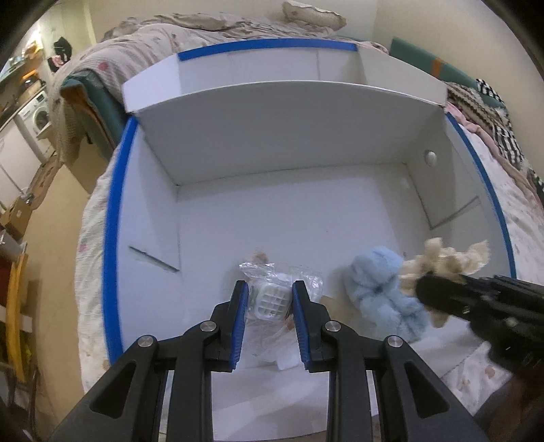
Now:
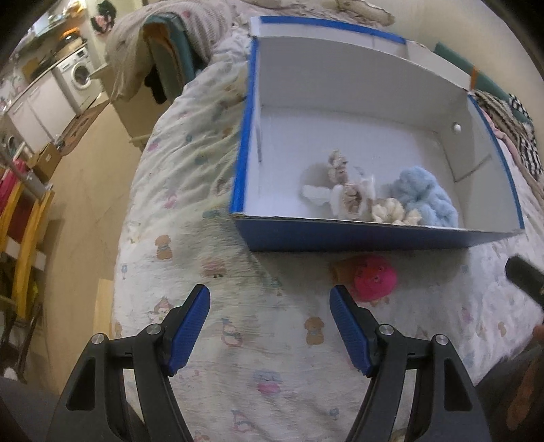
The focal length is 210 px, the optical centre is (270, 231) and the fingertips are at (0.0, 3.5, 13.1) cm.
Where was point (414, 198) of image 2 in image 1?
[372, 291]
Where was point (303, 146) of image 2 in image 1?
[224, 239]
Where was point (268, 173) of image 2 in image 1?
[187, 285]
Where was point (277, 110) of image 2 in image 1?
[202, 186]
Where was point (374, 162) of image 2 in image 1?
[322, 240]
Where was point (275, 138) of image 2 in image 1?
[192, 232]
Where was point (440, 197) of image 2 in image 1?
[407, 288]
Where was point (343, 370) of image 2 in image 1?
out of view
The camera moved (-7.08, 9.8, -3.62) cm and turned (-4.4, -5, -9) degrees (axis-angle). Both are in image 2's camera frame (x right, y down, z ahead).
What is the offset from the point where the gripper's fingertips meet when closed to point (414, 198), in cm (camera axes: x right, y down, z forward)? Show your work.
Same point in image 1: (372, 291)
Lens distortion: too large to triangulate
Depth by eye ≈ 20.5 cm
Right of the camera ≈ 17.2 cm
Down from the camera ≈ -4.0 cm
From the fingertips = (right, down, depth) − fingertips = (17.2, -4.0, 20.5) − (0.0, 3.5, 13.1) = (17.2, -7.5, 7.4) cm
Between the fingers? no
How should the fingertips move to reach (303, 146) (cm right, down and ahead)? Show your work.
Same point in image 1: (224, 239)
Lens distortion: too large to triangulate
Depth by eye ≈ 25.9 cm
Right of the camera ≈ 4.4 cm
Down from the camera ≈ -11.2 cm
From the fingertips = (right, down, depth) − fingertips = (4.4, -11.2, 25.9) − (0.0, 3.5, 13.1) = (4.4, -14.7, 12.8) cm
Between the fingers? no
